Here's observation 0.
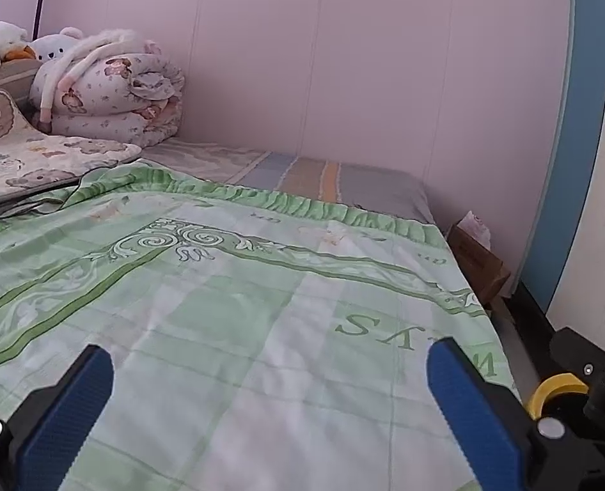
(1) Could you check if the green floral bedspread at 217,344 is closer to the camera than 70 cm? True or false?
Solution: true
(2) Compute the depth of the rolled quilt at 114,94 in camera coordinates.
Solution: The range from the camera to the rolled quilt at 114,94 is 128.5 cm.
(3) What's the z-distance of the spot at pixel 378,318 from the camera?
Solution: The distance between the camera and the spot at pixel 378,318 comes out to 51.7 cm.
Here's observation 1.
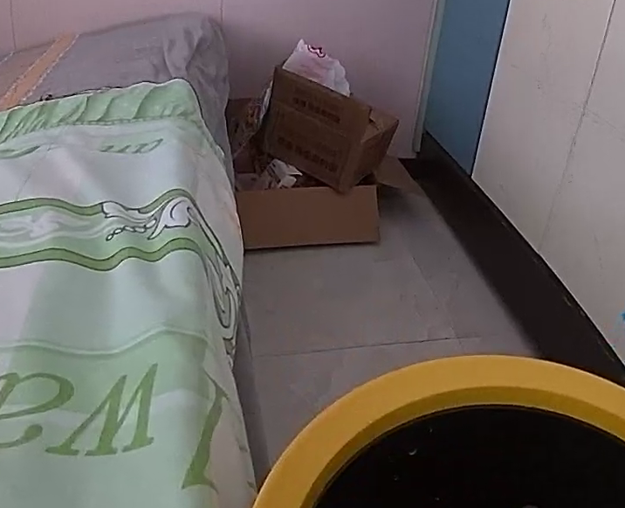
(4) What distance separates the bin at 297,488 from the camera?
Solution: The depth at the bin at 297,488 is 20.9 cm.
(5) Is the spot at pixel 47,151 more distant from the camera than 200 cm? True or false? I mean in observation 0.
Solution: false
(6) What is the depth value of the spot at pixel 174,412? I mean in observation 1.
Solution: From where the picture was taken, the spot at pixel 174,412 is about 24.0 cm away.
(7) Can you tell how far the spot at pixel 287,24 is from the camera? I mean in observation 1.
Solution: The distance from the camera to the spot at pixel 287,24 is 145.4 cm.
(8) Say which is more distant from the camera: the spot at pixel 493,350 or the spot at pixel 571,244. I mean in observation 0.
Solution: Of the spot at pixel 493,350 and the spot at pixel 571,244, the more distant from the viewpoint is the spot at pixel 571,244.
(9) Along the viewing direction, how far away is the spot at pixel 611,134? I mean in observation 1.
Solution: Looking through the camera, the spot at pixel 611,134 is about 80.9 cm away.
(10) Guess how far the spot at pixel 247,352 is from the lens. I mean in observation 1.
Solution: The image puts the spot at pixel 247,352 at a depth of 48.5 cm.
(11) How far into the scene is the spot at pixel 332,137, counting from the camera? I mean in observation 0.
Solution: The depth at the spot at pixel 332,137 is 175.8 cm.
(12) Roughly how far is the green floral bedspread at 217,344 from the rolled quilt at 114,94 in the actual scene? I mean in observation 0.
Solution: As the crow flies, the green floral bedspread at 217,344 to the rolled quilt at 114,94 is 126.5 cm.
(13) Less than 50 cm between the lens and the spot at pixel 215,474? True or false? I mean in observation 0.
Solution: true
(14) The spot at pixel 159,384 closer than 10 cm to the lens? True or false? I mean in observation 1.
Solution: false
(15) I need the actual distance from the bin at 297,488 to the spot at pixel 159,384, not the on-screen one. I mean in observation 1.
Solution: The vector from the bin at 297,488 to the spot at pixel 159,384 has a length of 9.1 cm.
